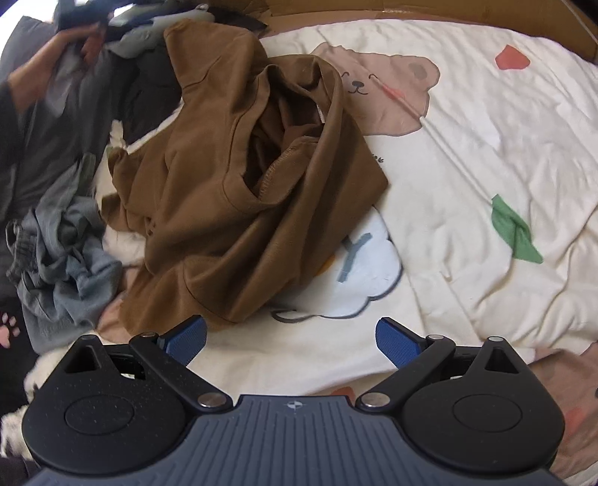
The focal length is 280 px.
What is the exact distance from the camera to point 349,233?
248mm

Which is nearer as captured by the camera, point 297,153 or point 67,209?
point 297,153

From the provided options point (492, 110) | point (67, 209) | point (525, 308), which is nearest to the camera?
point (525, 308)

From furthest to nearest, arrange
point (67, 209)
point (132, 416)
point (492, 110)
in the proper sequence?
point (67, 209) > point (492, 110) > point (132, 416)

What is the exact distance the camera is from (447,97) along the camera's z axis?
248mm

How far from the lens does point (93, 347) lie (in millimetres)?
70

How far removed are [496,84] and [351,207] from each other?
0.257 metres

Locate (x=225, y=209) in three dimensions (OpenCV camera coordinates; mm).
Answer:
(-59, -37, 214)

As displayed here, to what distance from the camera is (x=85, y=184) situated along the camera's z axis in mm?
473

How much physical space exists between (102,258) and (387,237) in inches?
15.93

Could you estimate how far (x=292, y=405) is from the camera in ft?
0.183

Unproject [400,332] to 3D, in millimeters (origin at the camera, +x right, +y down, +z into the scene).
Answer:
(42, 32, 109)

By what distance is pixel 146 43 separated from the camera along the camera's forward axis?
37.5 centimetres

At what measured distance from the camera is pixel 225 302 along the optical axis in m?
0.228

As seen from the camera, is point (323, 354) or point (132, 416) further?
point (323, 354)

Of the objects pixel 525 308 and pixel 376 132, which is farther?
pixel 376 132

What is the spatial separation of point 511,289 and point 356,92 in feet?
0.895

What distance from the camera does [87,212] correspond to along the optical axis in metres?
0.376

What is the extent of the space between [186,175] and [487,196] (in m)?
0.283

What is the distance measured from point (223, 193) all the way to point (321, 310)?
12.7cm

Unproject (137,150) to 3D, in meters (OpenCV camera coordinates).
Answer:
(-0.282, -0.184, 0.399)

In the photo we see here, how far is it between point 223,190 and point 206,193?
0.064ft

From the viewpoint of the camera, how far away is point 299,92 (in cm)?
28.8
